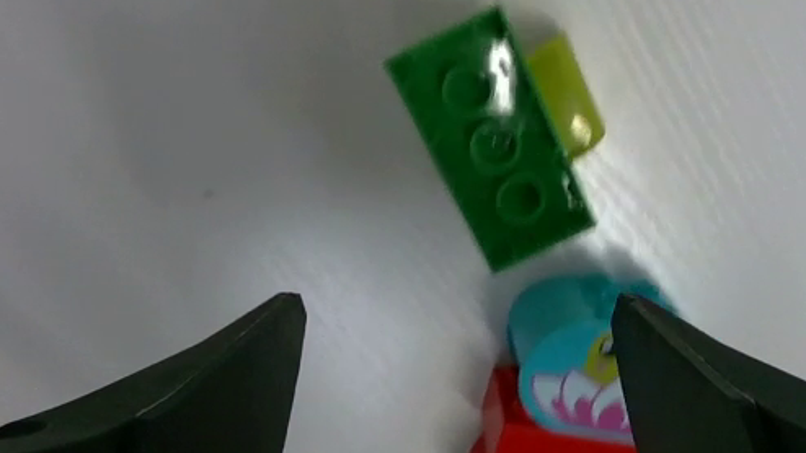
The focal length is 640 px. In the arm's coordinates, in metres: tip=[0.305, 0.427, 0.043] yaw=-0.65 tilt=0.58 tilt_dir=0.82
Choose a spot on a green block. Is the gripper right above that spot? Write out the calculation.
Green block: pixel (465, 85)
Where the gripper would land: (447, 234)
Error right in the picture ≈ 0.004 m
Error up in the picture ≈ 0.049 m
Picture right, in the arm's axes = (cos(yaw), sin(yaw)) = (cos(-0.65), sin(-0.65)) = (0.796, -0.605)
Picture up, in the arm's axes = (-sin(yaw), cos(yaw)) = (0.605, 0.796)
Move = error right × picture right + error up × picture up = 0.004 × (0.796, -0.605) + 0.049 × (0.605, 0.796) = (0.033, 0.037) m
Goal = tip + move = (0.305, 0.427) + (0.033, 0.037) = (0.338, 0.464) m
Length of the move = √(0.033² + 0.037²) = 0.050 m
Lined up (within 0.02 m)? 0.050 ≥ 0.02, so no
